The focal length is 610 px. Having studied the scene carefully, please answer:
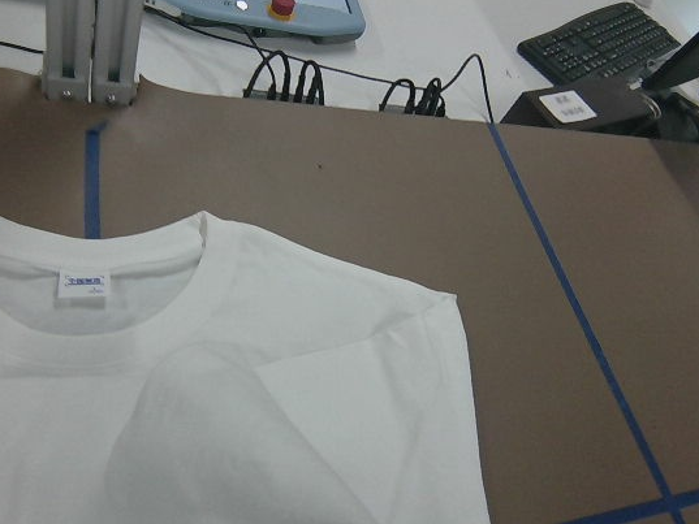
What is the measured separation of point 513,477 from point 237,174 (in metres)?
0.308

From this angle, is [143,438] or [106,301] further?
[106,301]

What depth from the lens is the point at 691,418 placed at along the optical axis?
51.7cm

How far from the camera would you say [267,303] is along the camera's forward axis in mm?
431

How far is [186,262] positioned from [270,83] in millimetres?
356

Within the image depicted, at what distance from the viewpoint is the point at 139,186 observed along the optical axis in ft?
1.469

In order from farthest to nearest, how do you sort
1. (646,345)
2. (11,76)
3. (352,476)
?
(646,345)
(11,76)
(352,476)

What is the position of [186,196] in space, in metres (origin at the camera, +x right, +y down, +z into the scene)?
(-0.124, -0.050, 0.458)

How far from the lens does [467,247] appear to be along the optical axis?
0.537 metres

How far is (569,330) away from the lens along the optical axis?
0.524 meters

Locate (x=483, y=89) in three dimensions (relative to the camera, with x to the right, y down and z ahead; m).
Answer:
(0.193, -0.250, 0.877)

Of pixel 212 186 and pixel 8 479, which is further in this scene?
pixel 212 186

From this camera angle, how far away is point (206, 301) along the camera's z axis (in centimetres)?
41.4

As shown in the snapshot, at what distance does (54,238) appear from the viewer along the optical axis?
399 millimetres

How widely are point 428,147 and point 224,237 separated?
0.246 m

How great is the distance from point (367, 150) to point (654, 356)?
315 millimetres

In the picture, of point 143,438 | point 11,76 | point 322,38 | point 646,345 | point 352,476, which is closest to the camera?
point 143,438

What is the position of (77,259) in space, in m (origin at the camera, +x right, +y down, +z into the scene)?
(-0.180, -0.002, 0.397)

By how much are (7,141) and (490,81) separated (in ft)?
2.210

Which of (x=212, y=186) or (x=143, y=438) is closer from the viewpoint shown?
(x=143, y=438)

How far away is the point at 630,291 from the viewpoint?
58.1cm

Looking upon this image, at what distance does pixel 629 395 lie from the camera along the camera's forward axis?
0.505 m

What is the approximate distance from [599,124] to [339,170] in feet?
1.471
